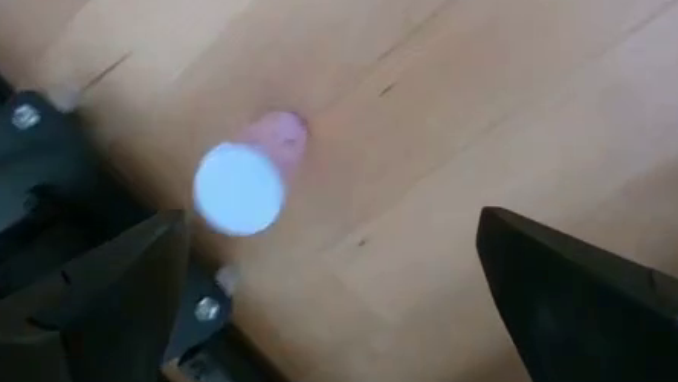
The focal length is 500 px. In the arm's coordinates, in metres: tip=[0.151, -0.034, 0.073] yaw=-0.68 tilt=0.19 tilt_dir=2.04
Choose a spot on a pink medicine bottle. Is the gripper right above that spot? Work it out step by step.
Pink medicine bottle: at (242, 185)
Going straight down, the gripper lands at: (349, 133)
Error right in the image ≈ -0.028 m
Error up in the image ≈ -0.001 m
Image right, in the arm's axes = (cos(yaw), sin(yaw)) = (cos(-0.68), sin(-0.68)) = (0.778, -0.629)
Image up, in the arm's axes = (-sin(yaw), cos(yaw)) = (0.629, 0.778)
Move = error right * image right + error up * image up = -0.028 * (0.778, -0.629) + (-0.001) * (0.629, 0.778) = (-0.022, 0.017) m
Goal = tip + move = (0.151, -0.034) + (-0.022, 0.017) = (0.129, -0.017) m
Length of the move = sqrt((-0.022)^2 + 0.017^2) = 0.028 m
Lined up (within 0.02 m)? 0.028 >= 0.02, so no
